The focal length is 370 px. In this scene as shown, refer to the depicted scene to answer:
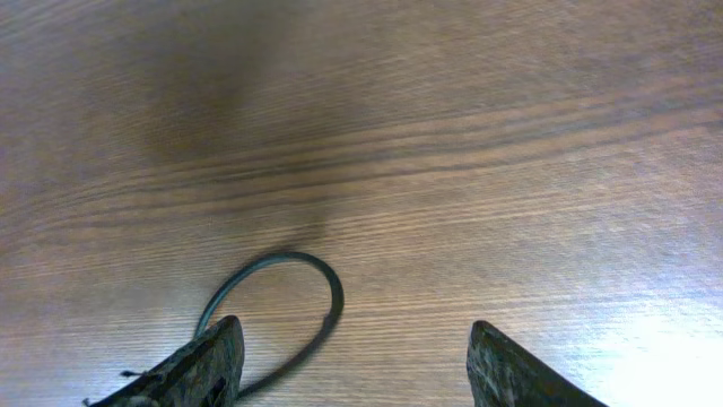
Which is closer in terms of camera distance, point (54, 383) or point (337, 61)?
point (337, 61)

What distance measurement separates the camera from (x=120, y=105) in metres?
0.263

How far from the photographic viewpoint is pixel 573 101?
0.595 feet

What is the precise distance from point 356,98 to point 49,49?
26.2 centimetres

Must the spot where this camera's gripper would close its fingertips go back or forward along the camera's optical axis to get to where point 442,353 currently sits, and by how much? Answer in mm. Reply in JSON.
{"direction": "forward", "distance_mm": 96}

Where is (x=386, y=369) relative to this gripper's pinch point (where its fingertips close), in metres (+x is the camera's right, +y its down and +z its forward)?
(0.016, 0.055, 0.104)

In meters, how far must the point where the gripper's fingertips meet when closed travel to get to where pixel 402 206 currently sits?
0.114

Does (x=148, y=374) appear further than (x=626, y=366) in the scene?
No

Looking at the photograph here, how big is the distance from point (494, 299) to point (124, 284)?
0.787 ft

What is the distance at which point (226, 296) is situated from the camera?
229mm

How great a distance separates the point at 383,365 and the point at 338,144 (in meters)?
0.126

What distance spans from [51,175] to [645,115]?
1.268 ft

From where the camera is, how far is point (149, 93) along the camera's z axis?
25.7 centimetres

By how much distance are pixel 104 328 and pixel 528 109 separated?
30.5cm

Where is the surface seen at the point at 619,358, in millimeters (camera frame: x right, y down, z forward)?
(122, 73, 169)

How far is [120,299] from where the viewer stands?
0.252 metres

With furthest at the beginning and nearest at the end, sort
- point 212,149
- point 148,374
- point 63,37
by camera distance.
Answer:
1. point 63,37
2. point 212,149
3. point 148,374

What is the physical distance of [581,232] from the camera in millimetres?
177

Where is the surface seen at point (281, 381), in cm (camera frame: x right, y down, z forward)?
(-4.5, 10.5, 21.5)

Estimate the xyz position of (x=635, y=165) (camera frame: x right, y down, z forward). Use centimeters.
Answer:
(13.1, -1.8, 17.2)

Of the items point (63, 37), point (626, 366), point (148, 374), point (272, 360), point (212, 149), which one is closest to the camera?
point (148, 374)

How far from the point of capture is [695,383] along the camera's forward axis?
16.1 centimetres

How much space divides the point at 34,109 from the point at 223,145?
0.181 meters

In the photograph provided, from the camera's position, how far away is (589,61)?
181mm

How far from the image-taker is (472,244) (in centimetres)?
19.0

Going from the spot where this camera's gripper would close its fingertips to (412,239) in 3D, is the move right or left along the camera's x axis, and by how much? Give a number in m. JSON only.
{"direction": "right", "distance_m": 0.030}

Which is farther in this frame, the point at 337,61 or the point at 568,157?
the point at 337,61
